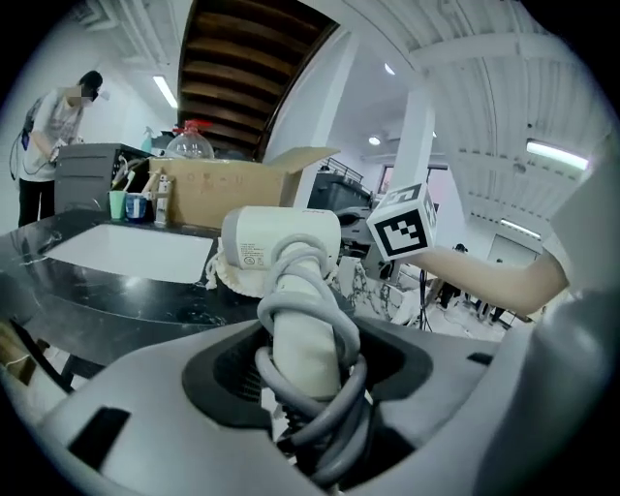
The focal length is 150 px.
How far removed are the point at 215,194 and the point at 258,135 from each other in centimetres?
207.2

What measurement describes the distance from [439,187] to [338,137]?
444.3 cm

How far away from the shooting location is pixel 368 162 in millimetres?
5933

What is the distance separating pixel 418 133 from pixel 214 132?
254.0 centimetres

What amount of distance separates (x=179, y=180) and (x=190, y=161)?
8.1cm

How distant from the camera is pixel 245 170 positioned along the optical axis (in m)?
0.481

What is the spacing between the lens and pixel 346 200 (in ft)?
3.590

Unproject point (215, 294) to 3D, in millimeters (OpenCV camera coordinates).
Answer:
(-145, 72, 202)

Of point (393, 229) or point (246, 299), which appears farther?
point (246, 299)

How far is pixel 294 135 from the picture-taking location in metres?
1.092

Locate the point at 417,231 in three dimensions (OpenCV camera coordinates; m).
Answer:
(0.124, -0.020, 0.143)

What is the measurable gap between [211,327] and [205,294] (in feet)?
0.205

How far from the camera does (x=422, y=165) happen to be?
1.029 m

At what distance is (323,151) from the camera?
2.027 ft

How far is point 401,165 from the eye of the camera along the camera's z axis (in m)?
1.131

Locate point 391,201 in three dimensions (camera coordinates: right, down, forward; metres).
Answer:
(0.109, -0.062, 0.171)

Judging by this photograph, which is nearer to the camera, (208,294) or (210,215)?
(208,294)

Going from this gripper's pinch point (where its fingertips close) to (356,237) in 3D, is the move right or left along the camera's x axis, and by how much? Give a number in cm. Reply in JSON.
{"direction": "right", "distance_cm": 6.4}

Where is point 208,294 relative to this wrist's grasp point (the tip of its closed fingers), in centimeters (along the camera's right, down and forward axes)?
(-16.2, 1.8, 8.7)

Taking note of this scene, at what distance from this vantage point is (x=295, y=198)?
0.873 metres

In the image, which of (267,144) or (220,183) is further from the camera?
(267,144)

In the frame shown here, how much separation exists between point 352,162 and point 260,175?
6694 millimetres

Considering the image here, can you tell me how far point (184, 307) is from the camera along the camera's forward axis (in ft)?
0.508

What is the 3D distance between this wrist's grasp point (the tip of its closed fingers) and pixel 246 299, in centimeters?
15.5

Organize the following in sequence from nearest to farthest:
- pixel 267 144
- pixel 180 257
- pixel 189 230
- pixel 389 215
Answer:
pixel 389 215 → pixel 180 257 → pixel 189 230 → pixel 267 144

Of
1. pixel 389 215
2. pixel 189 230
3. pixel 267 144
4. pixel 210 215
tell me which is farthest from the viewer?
pixel 267 144

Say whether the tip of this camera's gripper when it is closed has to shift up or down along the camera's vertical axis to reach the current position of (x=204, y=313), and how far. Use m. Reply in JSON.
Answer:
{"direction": "down", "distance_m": 0.034}
